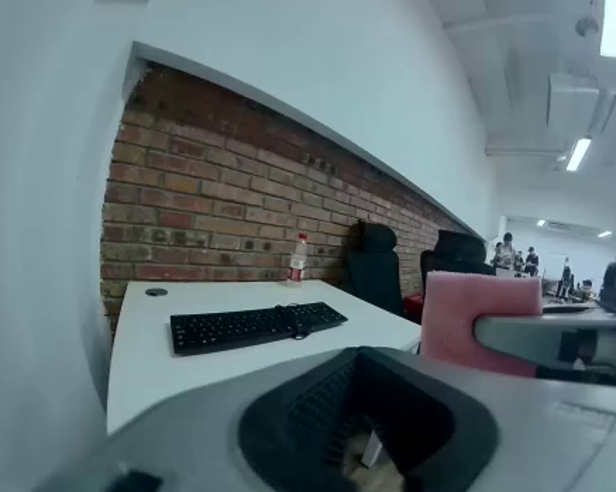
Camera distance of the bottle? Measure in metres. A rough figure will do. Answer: about 0.87 meters
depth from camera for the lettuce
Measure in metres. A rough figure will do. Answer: The camera can't see the lettuce from here.
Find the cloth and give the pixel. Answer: (451, 319)
